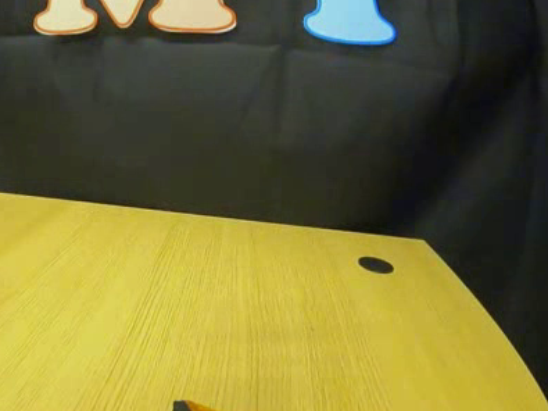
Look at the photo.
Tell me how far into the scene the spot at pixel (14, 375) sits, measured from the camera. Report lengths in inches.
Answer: roughly 10.8 in
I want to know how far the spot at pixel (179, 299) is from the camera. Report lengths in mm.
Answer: roughly 459 mm
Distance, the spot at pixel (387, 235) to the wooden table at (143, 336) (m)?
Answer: roughly 0.567 m
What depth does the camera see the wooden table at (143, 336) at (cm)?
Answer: roughly 37.5 cm
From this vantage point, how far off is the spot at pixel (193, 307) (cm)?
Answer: roughly 44.8 cm
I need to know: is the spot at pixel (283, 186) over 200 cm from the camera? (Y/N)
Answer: N
